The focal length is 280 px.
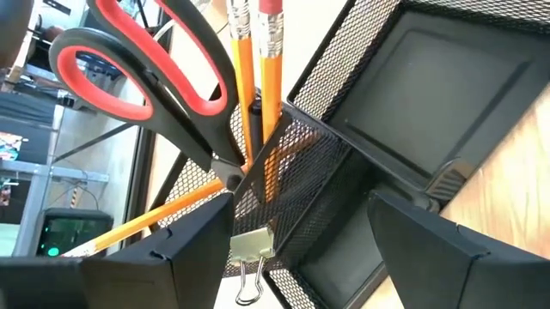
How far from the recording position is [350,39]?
0.206 m

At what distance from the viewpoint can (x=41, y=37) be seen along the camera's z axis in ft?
8.620

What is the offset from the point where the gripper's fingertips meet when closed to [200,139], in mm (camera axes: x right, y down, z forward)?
(-49, -28, 32)

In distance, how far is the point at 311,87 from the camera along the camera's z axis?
202 mm

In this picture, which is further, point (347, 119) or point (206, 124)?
point (347, 119)

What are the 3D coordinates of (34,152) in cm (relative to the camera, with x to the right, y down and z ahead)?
(-279.2, -5.0, 317.3)

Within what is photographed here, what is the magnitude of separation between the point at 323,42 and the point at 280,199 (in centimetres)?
11.6

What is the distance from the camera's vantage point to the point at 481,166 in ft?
0.483

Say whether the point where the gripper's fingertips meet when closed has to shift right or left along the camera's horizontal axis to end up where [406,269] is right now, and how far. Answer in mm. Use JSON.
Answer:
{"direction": "right", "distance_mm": 27}

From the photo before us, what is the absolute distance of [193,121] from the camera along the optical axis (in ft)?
0.424

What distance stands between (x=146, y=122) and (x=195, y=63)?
0.266m

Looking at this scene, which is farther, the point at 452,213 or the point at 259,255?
the point at 452,213

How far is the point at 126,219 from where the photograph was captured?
0.370 m

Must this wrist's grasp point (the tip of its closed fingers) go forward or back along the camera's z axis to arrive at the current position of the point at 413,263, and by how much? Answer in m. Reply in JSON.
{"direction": "back", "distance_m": 0.033}

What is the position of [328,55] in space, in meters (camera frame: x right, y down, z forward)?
(0.038, -0.074, 0.203)

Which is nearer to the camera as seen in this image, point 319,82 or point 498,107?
point 498,107

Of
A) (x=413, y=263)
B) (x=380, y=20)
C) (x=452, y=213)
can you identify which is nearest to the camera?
(x=413, y=263)

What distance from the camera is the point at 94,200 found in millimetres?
2681

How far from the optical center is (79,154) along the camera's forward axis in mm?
3379

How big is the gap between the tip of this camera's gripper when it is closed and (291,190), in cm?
4.4

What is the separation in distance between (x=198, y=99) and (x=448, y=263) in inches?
4.24

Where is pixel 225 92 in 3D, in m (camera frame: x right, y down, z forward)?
(-0.022, -0.027, 0.118)

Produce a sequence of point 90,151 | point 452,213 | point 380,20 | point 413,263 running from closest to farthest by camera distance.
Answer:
point 413,263 → point 452,213 → point 380,20 → point 90,151

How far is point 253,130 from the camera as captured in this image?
0.403 feet

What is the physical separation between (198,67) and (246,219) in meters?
0.283

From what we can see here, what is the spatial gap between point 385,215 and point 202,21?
9.2 cm

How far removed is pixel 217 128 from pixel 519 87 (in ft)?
0.515
